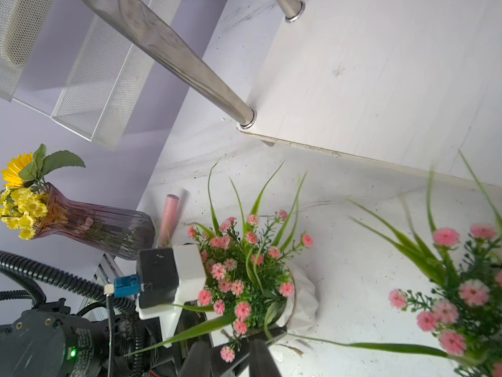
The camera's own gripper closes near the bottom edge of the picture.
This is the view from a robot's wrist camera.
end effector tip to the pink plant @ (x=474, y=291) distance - 12.6 cm
